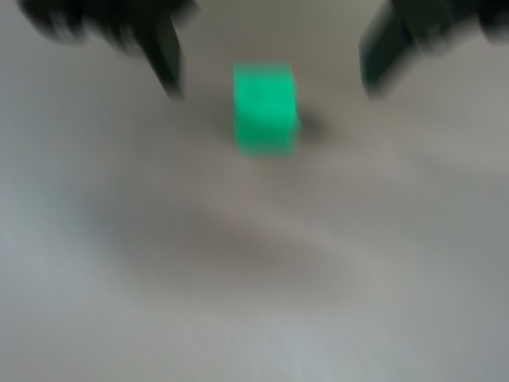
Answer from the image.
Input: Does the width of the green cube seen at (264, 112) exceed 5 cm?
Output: no
